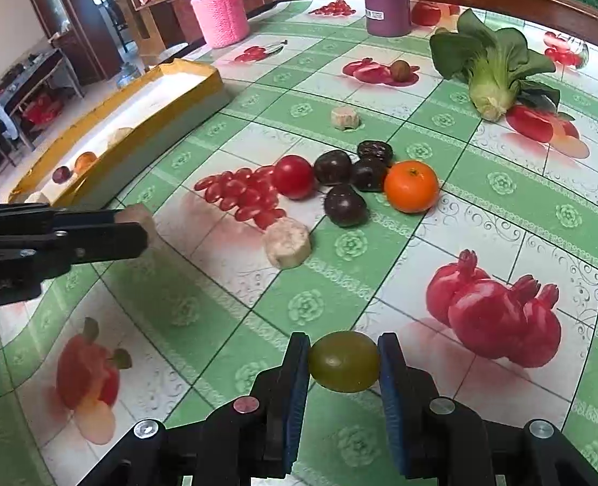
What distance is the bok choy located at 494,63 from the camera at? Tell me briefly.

About 0.228m.

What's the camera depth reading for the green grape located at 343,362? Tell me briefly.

Around 0.105m.

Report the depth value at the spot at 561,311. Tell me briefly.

Around 0.148m.

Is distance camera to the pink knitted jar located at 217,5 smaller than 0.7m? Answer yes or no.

Yes

